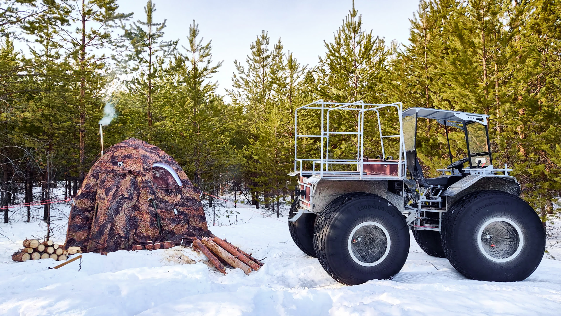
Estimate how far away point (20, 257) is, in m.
5.750
